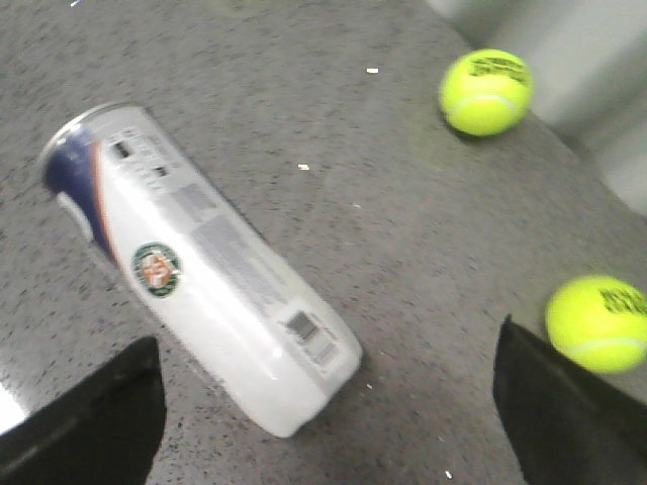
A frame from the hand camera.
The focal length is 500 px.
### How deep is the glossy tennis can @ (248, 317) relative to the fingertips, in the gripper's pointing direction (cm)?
Approx. 12.6 cm

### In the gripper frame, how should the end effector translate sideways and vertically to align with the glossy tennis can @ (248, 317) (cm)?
Left by 4.1 cm, down by 6.1 cm

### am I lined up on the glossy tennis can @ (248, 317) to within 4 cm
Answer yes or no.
No

